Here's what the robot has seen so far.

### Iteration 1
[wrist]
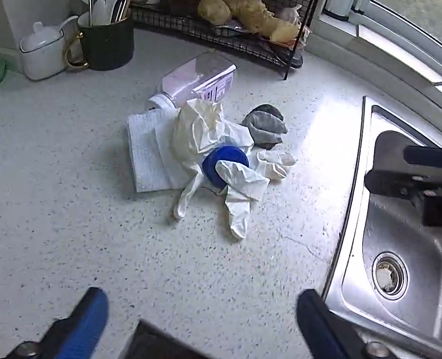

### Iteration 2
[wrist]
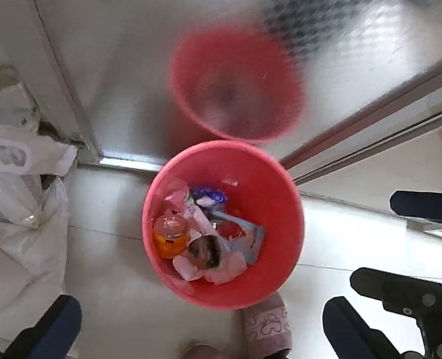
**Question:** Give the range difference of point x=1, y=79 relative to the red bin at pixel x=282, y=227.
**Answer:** -19.9 cm

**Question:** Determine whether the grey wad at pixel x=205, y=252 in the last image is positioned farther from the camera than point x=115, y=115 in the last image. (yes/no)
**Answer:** Yes

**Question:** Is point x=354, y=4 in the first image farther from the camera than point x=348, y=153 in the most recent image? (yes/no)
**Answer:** Yes

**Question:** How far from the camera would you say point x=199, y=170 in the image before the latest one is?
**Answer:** 30.5 cm

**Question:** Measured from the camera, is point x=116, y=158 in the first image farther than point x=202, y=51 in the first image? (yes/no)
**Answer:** No

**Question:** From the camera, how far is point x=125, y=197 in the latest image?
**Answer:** 47.7 cm

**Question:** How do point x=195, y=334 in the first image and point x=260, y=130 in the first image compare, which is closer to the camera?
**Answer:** Point x=195, y=334 in the first image

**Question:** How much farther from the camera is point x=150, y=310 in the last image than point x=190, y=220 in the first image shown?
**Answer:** 15.4 cm

